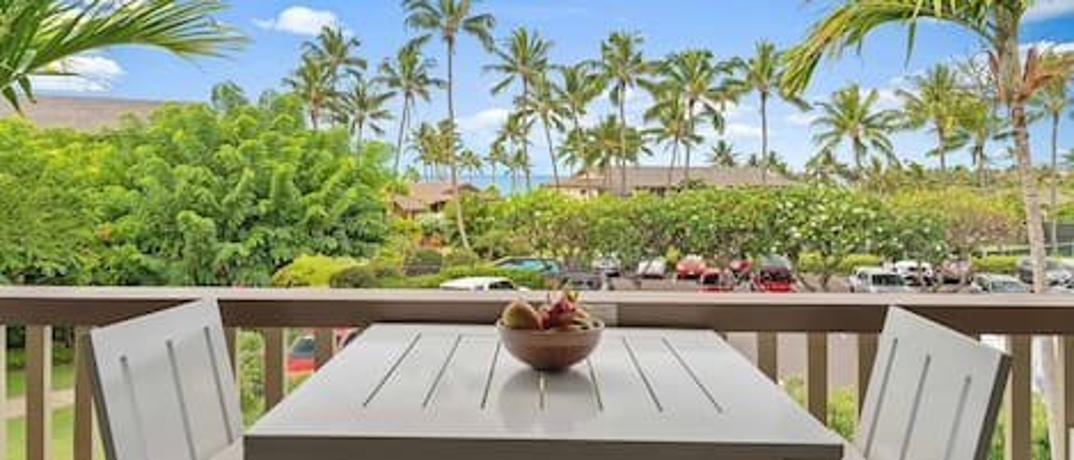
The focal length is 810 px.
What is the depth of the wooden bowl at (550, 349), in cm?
119.1
